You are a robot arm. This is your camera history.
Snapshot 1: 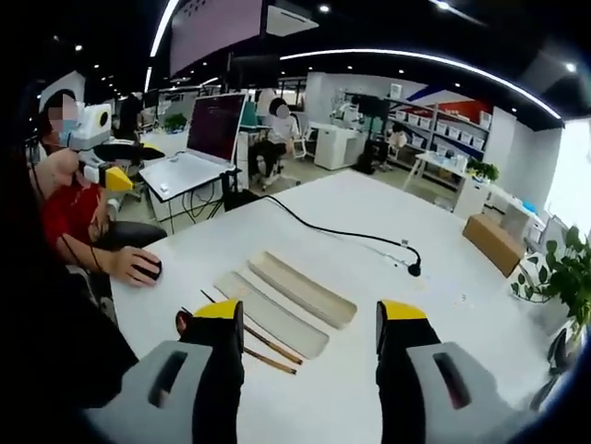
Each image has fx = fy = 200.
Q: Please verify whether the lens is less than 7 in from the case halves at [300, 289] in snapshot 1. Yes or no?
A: No
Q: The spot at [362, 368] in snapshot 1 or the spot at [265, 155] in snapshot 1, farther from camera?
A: spot at [265, 155] in snapshot 1
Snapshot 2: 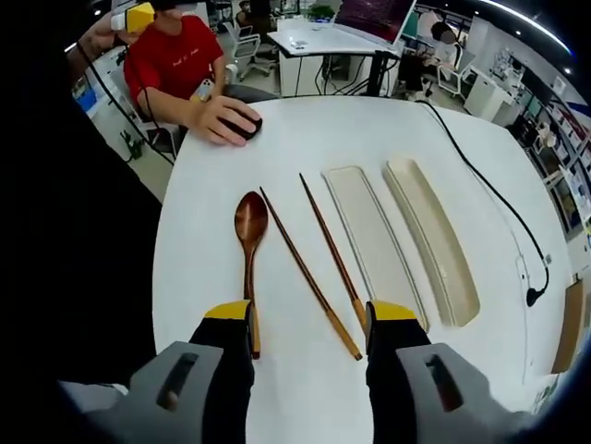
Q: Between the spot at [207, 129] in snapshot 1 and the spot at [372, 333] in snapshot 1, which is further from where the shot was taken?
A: spot at [207, 129] in snapshot 1
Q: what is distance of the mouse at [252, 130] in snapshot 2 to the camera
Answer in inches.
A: 11.4
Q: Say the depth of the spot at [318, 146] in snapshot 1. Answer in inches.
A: 137.4
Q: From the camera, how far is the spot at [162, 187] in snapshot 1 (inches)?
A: 17.8
